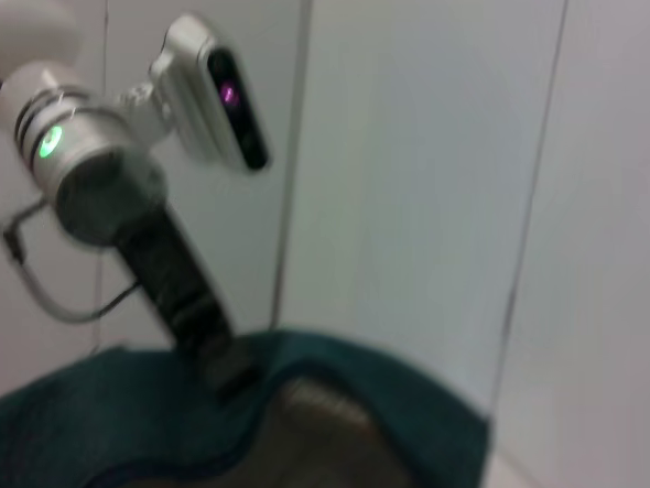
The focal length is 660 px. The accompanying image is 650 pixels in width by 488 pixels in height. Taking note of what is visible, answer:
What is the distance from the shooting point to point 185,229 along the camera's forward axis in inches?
53.67

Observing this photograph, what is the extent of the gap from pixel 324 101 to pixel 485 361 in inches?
23.17

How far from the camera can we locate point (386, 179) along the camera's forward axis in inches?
33.30

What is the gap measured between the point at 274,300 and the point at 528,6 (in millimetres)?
892

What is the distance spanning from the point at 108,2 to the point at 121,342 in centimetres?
69.4

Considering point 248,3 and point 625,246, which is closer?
point 625,246

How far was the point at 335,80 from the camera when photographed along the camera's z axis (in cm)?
104.2

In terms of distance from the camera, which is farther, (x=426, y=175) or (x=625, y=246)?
(x=426, y=175)

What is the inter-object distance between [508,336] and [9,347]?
1.16 m

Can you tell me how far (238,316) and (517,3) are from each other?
0.97 m

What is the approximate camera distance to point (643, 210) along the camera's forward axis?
459 millimetres

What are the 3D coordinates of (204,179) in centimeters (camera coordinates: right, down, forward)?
(-24.2, -13.1, 134.2)

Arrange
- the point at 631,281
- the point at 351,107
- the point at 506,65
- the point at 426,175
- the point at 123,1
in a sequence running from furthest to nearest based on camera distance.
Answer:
the point at 123,1, the point at 351,107, the point at 426,175, the point at 506,65, the point at 631,281

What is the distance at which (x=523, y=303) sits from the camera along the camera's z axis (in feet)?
1.89

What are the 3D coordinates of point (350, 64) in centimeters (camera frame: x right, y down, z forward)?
(3.8, -26.3, 98.2)

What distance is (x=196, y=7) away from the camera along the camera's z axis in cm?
127.8

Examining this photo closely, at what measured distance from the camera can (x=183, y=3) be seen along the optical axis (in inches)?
50.16

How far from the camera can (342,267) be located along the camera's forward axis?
3.210 ft

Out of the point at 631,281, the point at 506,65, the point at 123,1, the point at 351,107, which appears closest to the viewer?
the point at 631,281

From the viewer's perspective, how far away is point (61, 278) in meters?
1.38

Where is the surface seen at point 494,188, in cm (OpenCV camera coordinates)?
(15.7, -5.1, 62.2)

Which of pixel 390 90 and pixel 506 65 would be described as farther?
pixel 390 90

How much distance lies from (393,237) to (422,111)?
0.512 feet
